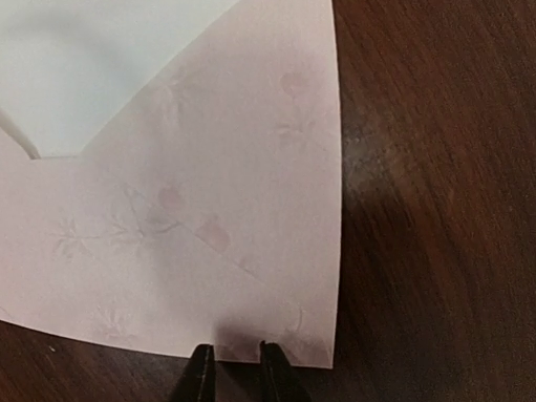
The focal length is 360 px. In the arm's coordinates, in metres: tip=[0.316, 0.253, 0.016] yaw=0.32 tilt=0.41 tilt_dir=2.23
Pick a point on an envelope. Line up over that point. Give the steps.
Envelope: at (129, 122)
Going straight down, the gripper lands at: (239, 352)
Error right in the picture ≈ -0.030 m
Error up in the picture ≈ 0.069 m
Picture right, in the arm's axes = (cos(yaw), sin(yaw)) = (cos(0.32), sin(0.32)) = (0.949, 0.315)
Picture up, in the arm's axes = (-sin(yaw), cos(yaw)) = (-0.315, 0.949)
Move = error right × picture right + error up × picture up = -0.030 × (0.949, 0.315) + 0.069 × (-0.315, 0.949) = (-0.050, 0.056) m
Goal = tip + move = (0.316, 0.253) + (-0.050, 0.056) = (0.266, 0.309) m
Length of the move = √((-0.050)² + 0.056²) = 0.075 m
Already lined up (within 0.02 m)? 0.075 ≥ 0.02, so no
